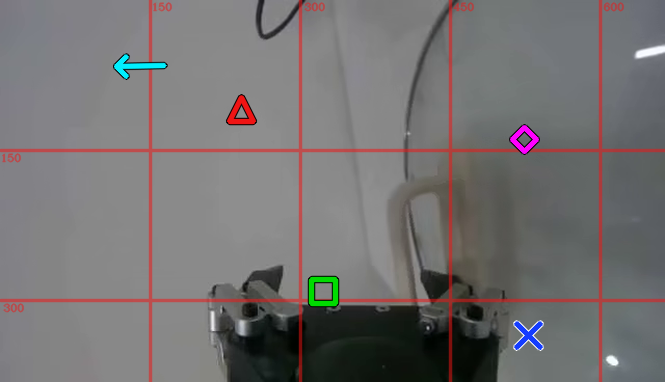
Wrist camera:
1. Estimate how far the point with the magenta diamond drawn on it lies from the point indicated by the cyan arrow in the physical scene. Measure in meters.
0.51 m
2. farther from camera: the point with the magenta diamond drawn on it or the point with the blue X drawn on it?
the point with the blue X drawn on it
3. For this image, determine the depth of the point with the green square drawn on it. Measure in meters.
0.57 m
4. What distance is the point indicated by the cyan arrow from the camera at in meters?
0.47 m
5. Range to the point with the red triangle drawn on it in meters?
0.51 m
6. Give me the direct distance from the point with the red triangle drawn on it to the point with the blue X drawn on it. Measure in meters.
0.44 m
